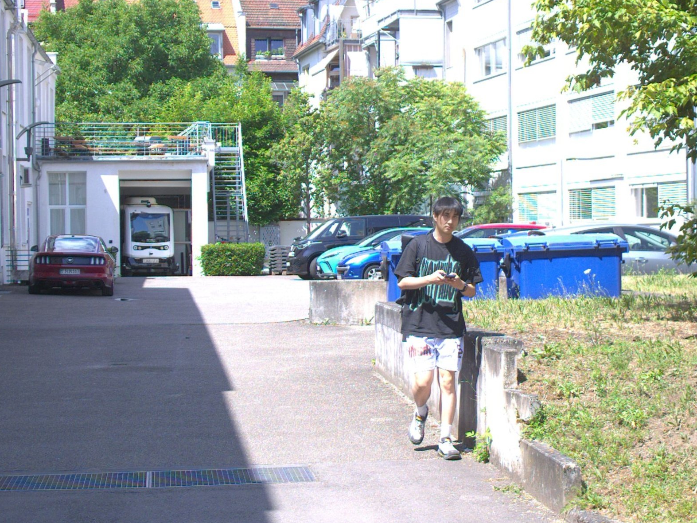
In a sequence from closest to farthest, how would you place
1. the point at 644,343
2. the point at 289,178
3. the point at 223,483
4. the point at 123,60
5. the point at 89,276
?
the point at 223,483, the point at 644,343, the point at 89,276, the point at 289,178, the point at 123,60

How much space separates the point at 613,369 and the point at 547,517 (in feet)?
5.17

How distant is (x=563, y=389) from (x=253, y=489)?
2.04 meters

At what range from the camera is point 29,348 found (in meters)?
19.8

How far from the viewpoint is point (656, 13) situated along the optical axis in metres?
10.8

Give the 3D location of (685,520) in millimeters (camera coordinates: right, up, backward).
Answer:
(1674, -1276, -7565)

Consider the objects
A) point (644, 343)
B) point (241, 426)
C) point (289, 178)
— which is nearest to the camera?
point (644, 343)

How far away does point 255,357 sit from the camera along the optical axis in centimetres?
1829

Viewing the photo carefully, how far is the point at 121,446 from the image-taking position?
11.1 m

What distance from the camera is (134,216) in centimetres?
5113

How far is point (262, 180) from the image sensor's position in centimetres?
6209

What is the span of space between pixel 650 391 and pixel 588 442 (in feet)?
2.08

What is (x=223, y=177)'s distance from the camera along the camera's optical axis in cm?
5690

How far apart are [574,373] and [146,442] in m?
3.41

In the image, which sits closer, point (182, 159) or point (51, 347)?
point (51, 347)

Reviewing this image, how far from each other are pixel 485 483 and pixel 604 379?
0.98m

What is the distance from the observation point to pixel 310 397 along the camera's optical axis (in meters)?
13.8

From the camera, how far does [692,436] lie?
8557mm

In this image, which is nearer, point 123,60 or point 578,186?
point 578,186

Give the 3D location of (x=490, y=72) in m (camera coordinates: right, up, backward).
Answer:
(5.93, 7.84, -63.41)

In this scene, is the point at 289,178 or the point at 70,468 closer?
the point at 70,468

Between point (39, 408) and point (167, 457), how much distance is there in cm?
308

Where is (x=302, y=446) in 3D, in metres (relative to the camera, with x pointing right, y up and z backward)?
(-0.34, -1.35, -11.14)
